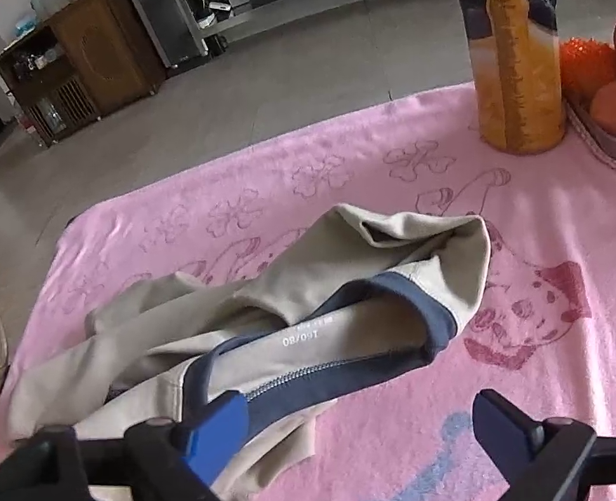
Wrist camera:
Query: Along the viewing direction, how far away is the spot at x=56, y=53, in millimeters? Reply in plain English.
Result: The spot at x=56, y=53 sits 2006 mm from the camera.
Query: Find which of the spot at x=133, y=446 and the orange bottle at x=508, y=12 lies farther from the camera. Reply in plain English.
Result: Between the spot at x=133, y=446 and the orange bottle at x=508, y=12, the more distant from the lens is the orange bottle at x=508, y=12.
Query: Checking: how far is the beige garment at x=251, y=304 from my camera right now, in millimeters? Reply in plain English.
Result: The beige garment at x=251, y=304 lies at roughly 307 mm from the camera.
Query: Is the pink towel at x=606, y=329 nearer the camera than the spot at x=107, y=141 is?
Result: Yes.
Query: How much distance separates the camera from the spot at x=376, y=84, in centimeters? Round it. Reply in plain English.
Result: The estimated depth of the spot at x=376, y=84 from the camera is 147 cm.
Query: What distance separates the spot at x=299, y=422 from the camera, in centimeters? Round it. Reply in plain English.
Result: Relative to the camera, the spot at x=299, y=422 sits at a depth of 29 cm.
